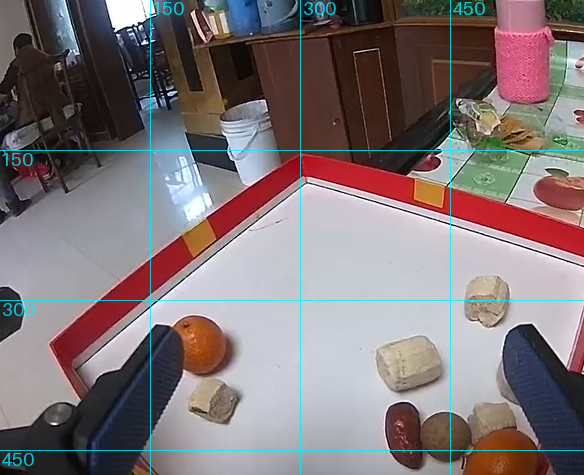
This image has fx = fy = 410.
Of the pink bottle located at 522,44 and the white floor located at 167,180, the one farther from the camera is the white floor.
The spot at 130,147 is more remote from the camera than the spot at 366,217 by 9.3 ft.
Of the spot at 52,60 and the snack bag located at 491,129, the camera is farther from the spot at 52,60.
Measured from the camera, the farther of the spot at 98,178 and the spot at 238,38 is the spot at 98,178.
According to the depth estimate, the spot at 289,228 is 1.0 ft from the camera.
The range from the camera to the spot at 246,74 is 6.8 ft.
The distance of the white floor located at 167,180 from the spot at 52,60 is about 4.5 ft.
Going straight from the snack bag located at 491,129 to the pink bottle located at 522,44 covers 0.6 ft.
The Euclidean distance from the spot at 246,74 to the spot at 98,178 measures 4.7 ft.
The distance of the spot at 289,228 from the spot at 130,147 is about 10.5 ft.
